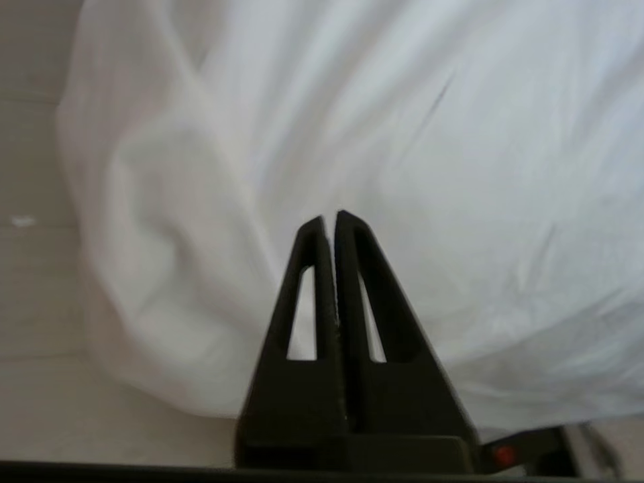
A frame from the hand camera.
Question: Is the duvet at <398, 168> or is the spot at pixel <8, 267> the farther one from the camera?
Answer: The spot at pixel <8, 267>.

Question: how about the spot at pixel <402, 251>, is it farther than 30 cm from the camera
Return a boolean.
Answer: False

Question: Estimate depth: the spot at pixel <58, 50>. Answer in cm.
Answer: 68.1 cm.

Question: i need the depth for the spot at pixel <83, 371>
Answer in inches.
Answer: 25.5 in.

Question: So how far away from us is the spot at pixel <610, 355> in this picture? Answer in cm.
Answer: 46.7 cm.

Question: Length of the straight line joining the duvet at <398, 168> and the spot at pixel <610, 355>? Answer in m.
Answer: 0.403 m.

